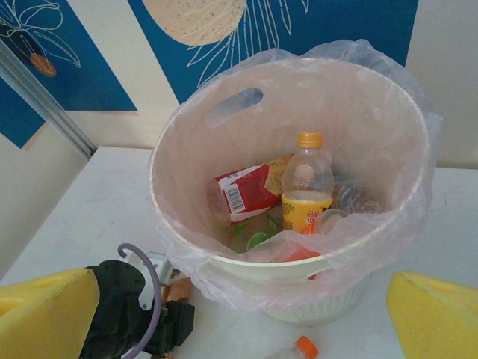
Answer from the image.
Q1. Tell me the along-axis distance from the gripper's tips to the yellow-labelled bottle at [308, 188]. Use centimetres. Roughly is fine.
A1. 24 cm

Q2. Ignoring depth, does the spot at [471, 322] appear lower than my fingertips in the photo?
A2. yes

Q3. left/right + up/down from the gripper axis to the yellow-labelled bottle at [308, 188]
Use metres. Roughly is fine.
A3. right by 0.08 m / down by 0.10 m

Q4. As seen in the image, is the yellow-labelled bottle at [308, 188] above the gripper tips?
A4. yes

